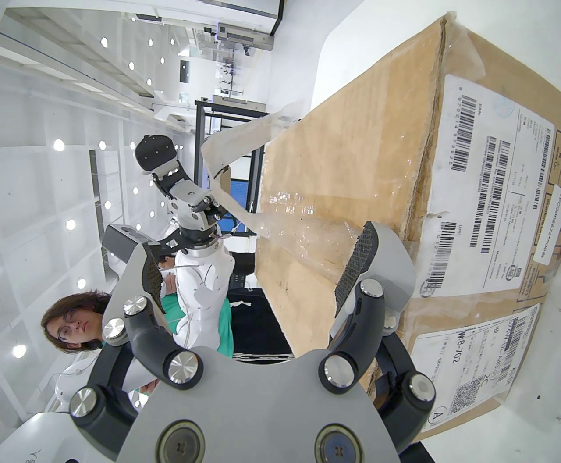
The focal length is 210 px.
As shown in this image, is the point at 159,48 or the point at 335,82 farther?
the point at 159,48

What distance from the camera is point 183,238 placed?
1.122 feet

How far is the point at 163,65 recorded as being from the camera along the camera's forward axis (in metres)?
5.183

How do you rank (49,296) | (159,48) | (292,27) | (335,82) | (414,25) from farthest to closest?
(159,48) > (49,296) > (292,27) > (335,82) > (414,25)

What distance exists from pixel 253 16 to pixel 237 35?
0.528 metres

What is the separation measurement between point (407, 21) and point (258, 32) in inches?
187.88

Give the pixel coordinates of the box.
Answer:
[350,144]

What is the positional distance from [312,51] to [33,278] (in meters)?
5.599

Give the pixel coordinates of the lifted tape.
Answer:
(236, 136)

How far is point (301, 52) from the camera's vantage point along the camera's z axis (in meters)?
2.591

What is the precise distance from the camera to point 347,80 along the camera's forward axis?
41.8 cm

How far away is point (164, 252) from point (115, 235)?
68 mm

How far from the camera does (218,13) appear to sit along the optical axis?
336.6 cm

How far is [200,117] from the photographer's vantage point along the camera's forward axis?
3.765 ft

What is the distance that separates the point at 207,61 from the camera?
4.992 metres

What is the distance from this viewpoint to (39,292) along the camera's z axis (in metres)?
3.619

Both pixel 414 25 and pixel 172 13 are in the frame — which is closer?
pixel 414 25

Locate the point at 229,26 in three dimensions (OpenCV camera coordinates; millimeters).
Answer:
(-686, -3530, 3708)

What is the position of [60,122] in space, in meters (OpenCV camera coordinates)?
(-3.882, -1.846, 3.789)
